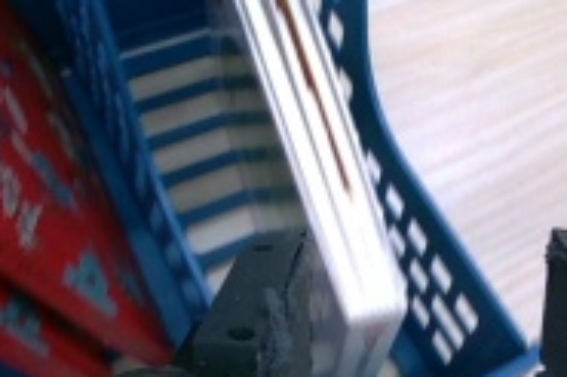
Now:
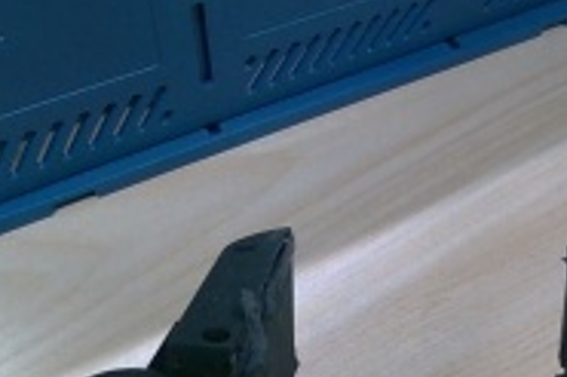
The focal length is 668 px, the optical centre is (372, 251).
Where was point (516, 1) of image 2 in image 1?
out of view
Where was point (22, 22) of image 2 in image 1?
out of view
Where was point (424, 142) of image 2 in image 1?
out of view
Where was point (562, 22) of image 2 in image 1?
out of view
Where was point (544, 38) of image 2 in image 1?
out of view
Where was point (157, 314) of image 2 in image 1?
out of view
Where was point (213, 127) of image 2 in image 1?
out of view
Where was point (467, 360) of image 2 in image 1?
out of view
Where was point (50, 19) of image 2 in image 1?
out of view
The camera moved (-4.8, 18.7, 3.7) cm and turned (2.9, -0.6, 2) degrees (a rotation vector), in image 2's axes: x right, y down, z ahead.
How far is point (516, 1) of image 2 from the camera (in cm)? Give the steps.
Match in image 1: out of view, so can't triangulate
Estimated depth ≈ 21.7 cm
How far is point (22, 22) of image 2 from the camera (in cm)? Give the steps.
Match in image 1: out of view, so can't triangulate
Estimated depth ≈ 13.1 cm
